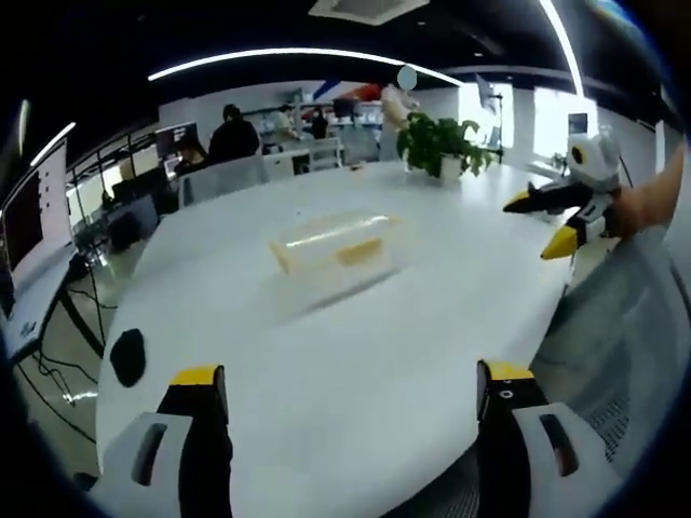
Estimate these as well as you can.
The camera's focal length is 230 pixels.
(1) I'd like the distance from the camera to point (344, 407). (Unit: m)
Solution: 0.177
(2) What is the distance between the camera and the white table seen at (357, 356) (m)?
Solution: 0.225
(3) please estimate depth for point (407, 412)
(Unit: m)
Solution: 0.167
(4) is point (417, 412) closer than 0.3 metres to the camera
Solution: yep
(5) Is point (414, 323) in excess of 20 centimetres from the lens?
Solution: yep
